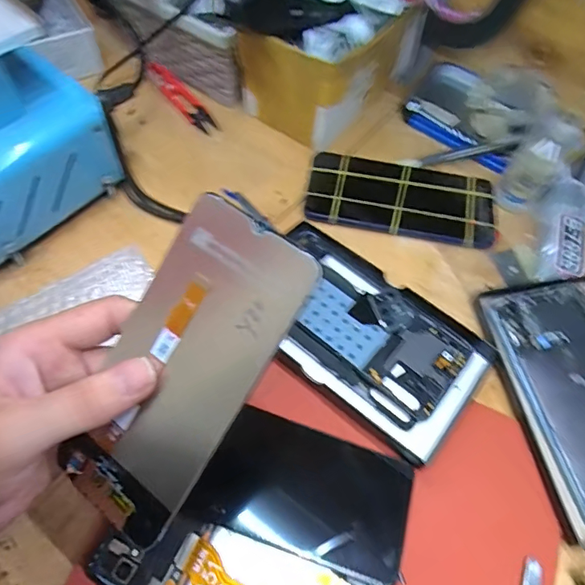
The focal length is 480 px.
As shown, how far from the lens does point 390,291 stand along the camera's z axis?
357mm

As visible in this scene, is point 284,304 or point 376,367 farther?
point 376,367

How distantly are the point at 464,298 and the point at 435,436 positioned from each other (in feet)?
0.373

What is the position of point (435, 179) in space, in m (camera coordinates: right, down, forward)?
(0.125, -0.099, 0.417)

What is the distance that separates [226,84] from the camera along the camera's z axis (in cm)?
43.9

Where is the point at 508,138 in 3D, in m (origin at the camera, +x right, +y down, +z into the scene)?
(0.193, -0.138, 0.428)

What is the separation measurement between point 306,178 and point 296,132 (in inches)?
2.13

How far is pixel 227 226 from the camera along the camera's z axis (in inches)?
8.56

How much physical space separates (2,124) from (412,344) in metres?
0.311

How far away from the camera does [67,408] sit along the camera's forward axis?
0.674ft

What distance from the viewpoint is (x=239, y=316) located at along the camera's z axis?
0.210m

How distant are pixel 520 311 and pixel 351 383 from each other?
0.464 ft

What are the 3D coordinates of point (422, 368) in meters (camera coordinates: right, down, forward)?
(0.089, 0.052, 0.329)

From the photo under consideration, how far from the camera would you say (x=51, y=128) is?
0.324 m

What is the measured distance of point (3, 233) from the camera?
1.115 ft

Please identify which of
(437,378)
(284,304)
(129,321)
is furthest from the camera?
(437,378)

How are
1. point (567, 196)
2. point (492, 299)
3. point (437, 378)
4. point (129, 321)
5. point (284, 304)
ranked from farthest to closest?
point (567, 196) > point (492, 299) > point (437, 378) > point (129, 321) > point (284, 304)

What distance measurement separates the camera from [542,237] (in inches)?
15.31

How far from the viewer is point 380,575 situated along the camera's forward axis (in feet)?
0.845

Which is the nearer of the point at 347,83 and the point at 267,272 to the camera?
the point at 267,272

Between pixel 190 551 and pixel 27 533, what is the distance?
0.100 meters

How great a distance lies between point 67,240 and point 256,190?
159 millimetres

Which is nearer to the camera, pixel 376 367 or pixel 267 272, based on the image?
pixel 267 272
